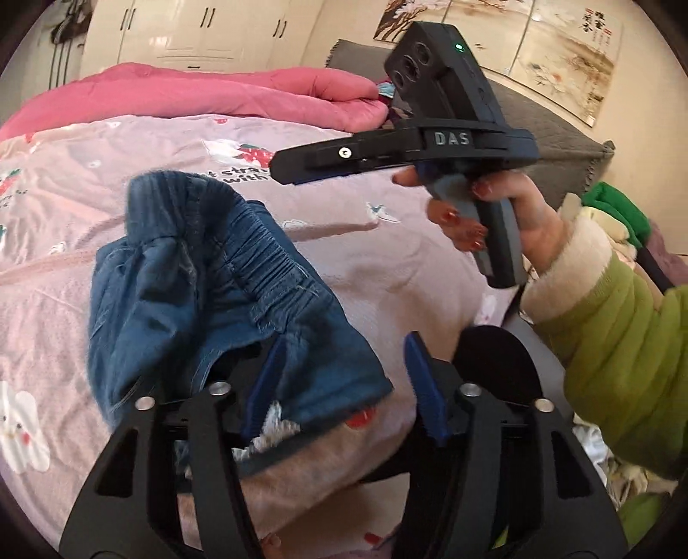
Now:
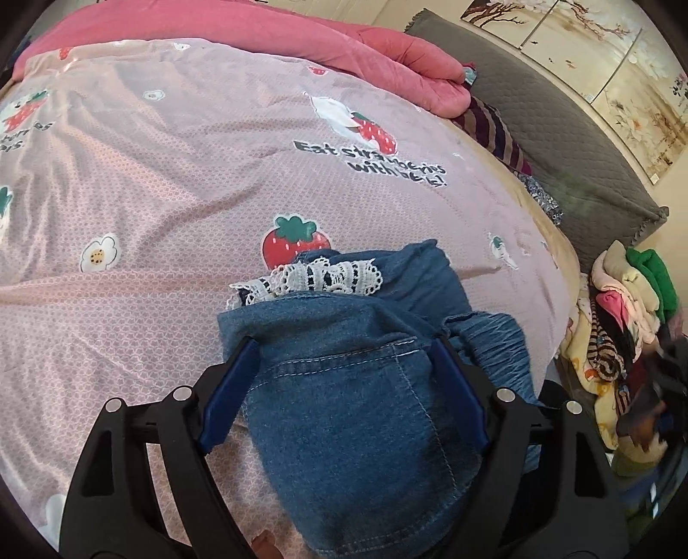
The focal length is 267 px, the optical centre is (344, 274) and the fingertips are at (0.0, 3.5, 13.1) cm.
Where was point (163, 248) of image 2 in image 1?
[89, 244]
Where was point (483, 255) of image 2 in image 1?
[352, 217]
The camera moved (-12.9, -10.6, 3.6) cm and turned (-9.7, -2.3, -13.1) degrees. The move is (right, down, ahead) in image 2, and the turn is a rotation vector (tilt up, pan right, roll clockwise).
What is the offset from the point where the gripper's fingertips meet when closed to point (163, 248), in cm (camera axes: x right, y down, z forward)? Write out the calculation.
In image 1: (89, 244)
Lens distortion: too large to triangulate
Depth by eye: about 14.5 cm
Right of the camera: about -11.9 cm
Down from the camera: about -1.7 cm
Offset = (right, down, depth) - fingertips = (-11.9, -1.7, 14.5) - (0.0, 3.5, 13.1) = (-11.9, -5.2, 1.4) cm
Between the fingers? no
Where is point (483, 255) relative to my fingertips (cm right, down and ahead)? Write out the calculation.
In image 1: (352, 217)
Lens distortion: too large to triangulate
Depth by eye: about 31.0 cm
Right of the camera: about 18.0 cm
Down from the camera: about -2.5 cm
Offset = (right, down, depth) - fingertips = (18.0, -2.5, 31.0) - (0.0, 3.5, 13.1) = (18.0, -6.0, 17.9) cm
Between the fingers? no
